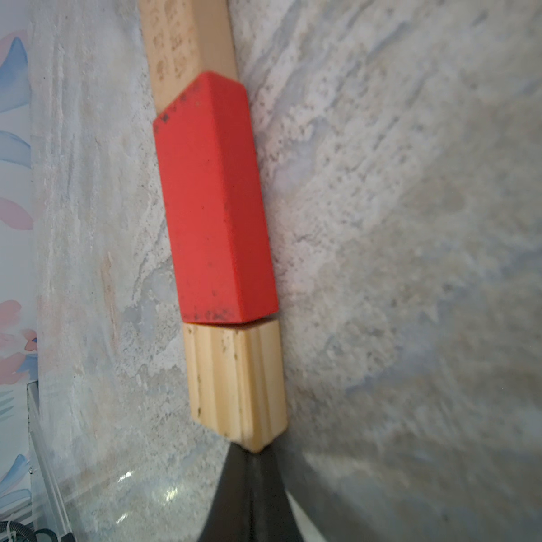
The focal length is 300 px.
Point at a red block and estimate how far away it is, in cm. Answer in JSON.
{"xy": [205, 143], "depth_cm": 8.0}
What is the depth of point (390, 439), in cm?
6.8
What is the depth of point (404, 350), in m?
0.064
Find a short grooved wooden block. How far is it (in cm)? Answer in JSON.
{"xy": [232, 354], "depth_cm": 8.0}
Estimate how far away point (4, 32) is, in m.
0.290
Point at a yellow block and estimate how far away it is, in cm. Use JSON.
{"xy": [187, 27], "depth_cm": 8.0}
